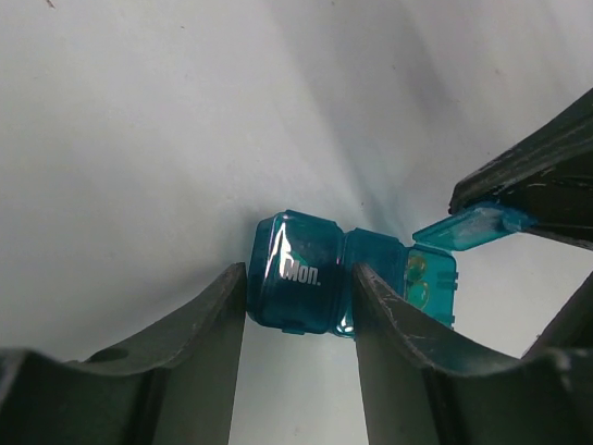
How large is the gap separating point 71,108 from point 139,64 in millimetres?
28

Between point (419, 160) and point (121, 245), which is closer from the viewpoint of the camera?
point (121, 245)

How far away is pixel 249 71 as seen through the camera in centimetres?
16.9

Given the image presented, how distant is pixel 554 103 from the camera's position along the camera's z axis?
10.13 inches

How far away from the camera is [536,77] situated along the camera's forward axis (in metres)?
0.252

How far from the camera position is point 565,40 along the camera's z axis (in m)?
0.270

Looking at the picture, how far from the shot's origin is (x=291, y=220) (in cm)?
14.2

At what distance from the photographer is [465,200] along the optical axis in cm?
15.9

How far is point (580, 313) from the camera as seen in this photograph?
9.78 inches

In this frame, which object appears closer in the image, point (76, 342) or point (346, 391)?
point (76, 342)

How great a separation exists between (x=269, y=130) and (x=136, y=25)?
0.061 meters

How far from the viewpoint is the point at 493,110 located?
0.760ft

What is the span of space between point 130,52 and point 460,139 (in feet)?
0.528

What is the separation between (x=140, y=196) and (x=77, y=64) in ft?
0.160

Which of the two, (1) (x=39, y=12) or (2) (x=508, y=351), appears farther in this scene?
(2) (x=508, y=351)

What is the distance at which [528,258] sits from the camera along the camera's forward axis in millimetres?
233

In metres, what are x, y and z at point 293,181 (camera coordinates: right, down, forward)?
(-0.001, -0.017, 0.173)

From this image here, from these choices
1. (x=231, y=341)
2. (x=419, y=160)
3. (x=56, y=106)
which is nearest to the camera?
(x=231, y=341)

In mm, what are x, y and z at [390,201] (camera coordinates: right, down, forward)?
(43, -10, 194)

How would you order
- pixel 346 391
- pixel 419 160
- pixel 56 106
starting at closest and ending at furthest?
pixel 56 106 < pixel 346 391 < pixel 419 160

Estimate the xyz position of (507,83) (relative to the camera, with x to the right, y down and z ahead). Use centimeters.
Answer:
(12.2, -8.0, 23.9)

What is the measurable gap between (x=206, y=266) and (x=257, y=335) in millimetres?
32

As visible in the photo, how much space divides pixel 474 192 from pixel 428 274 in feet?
0.118
